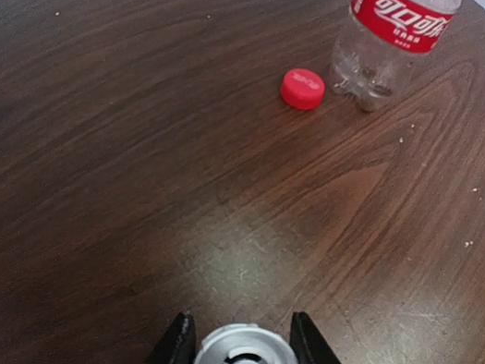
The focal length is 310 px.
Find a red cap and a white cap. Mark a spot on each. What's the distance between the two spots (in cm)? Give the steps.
Red cap: at (303, 87), depth ≈ 20.3 cm
White cap: at (240, 350), depth ≈ 7.6 cm
Difference in the image plane ≈ 11.3 cm
Depth difference = 20.3 - 7.6 = 12.7 cm
Total distance = sqrt(difference in the image plane^2 + depth difference^2) = sqrt(11.3^2 + 12.7^2) = 17.0 cm
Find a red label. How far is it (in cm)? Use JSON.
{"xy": [402, 22], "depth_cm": 14.2}
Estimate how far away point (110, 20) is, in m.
0.243
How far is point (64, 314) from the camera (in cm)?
13.1
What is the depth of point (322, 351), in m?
0.068
